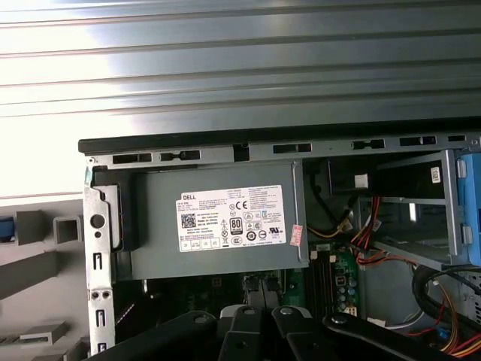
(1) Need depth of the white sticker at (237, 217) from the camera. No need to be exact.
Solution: 22 cm from the camera.
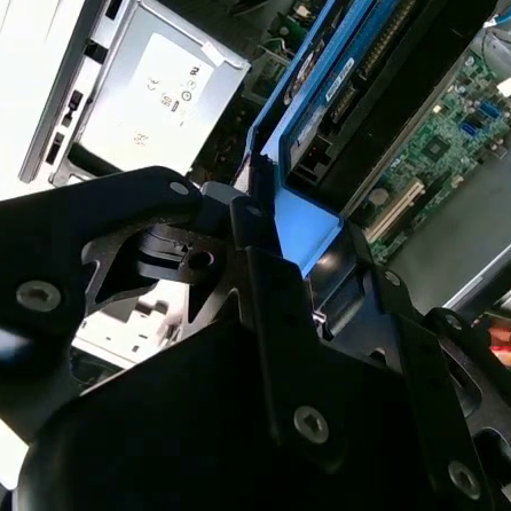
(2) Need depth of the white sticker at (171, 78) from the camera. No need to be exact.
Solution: 30 cm from the camera.
